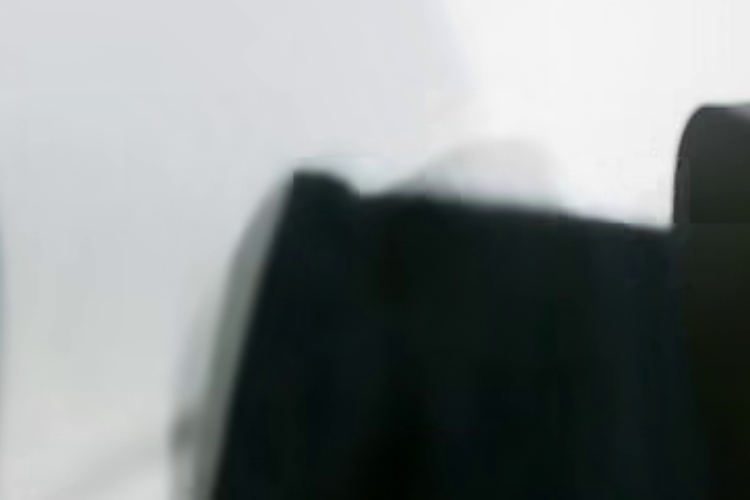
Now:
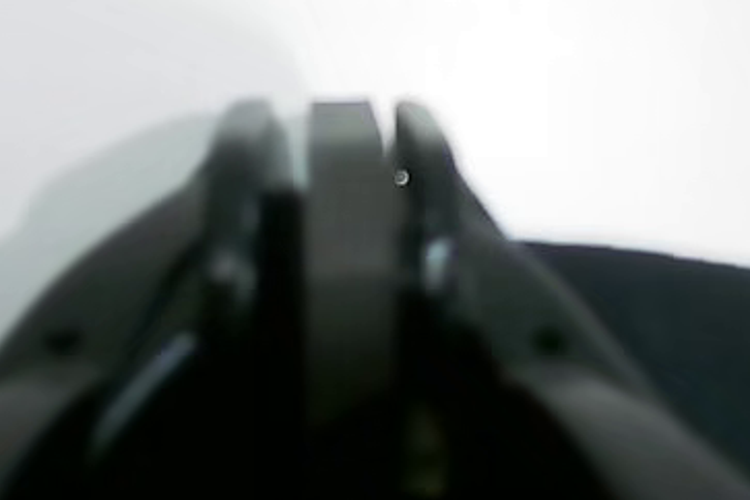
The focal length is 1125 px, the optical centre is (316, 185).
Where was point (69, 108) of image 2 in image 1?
[310, 142]
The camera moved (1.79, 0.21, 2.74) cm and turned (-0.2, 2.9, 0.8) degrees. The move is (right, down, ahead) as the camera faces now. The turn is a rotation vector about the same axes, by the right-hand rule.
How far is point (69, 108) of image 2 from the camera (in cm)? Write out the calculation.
Same point in image 1: (310, 142)
Lens distortion: small
Corrected for the turn = (310, 142) rotated by (0.2, -2.9, -0.8) degrees = (252, 138)
Parallax in x = 252 − 69 = 183 px
Pixels from centre = 252 − 316 = -64 px
Depth = (focal length × move right − pixels from centre × move ahead) ÷ parallax = (1125 × 1.79 − (-64) × 2.74) ÷ 183 = (2013.75 − (-175.36)) ÷ 183 = 2189.11 ÷ 183 = 12.0 cm
